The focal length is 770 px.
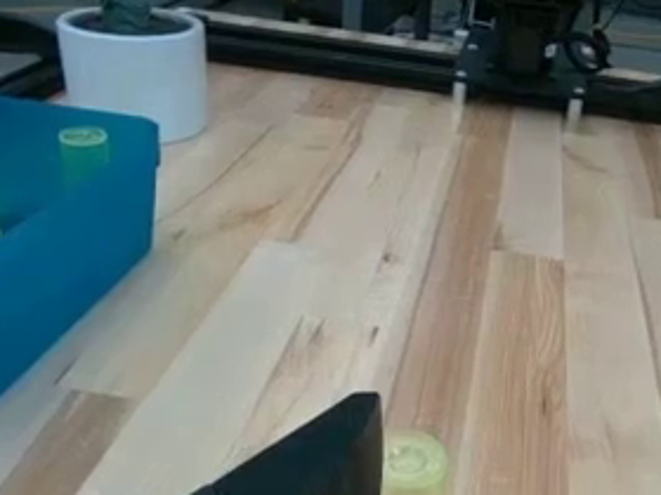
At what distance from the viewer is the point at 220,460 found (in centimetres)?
30.3

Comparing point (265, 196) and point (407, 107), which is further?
point (407, 107)

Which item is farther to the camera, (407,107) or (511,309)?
(407,107)

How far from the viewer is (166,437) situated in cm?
31.4

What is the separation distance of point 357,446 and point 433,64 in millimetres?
703

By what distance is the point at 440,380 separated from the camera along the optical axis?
1.137 feet

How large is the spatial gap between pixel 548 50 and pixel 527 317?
14.81 inches

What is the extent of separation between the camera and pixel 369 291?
0.415m

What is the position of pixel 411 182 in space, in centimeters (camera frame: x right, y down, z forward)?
(5.9, -4.6, 54.5)

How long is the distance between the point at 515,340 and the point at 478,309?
3.2cm

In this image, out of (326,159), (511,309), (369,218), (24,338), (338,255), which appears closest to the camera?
(24,338)

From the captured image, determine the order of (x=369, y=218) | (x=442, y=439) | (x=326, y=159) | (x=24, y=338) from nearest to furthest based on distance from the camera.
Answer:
(x=442, y=439)
(x=24, y=338)
(x=369, y=218)
(x=326, y=159)

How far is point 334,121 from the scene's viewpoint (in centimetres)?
65.3

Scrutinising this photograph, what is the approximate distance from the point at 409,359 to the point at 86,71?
1.097ft

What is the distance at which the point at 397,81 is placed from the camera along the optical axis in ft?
2.454

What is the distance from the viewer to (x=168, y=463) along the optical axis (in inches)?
11.89

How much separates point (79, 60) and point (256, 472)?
1.747 ft

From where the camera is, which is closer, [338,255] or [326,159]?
[338,255]

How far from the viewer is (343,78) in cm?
75.8

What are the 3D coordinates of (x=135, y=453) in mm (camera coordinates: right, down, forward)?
(-72, 79, 306)

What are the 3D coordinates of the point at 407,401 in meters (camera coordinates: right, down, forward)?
(0.034, 0.068, 0.333)

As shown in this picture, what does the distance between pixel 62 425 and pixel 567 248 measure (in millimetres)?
299

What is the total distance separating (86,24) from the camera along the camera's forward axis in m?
0.590
